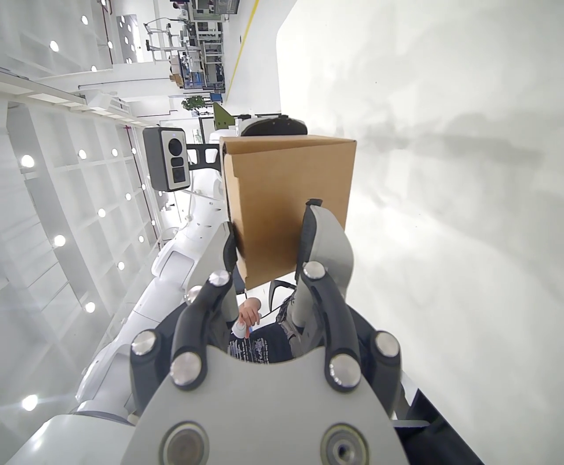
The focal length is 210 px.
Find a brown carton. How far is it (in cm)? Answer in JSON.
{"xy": [271, 176], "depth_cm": 11.0}
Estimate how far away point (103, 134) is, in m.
4.55
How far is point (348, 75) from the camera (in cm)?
29.7
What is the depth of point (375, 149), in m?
0.28
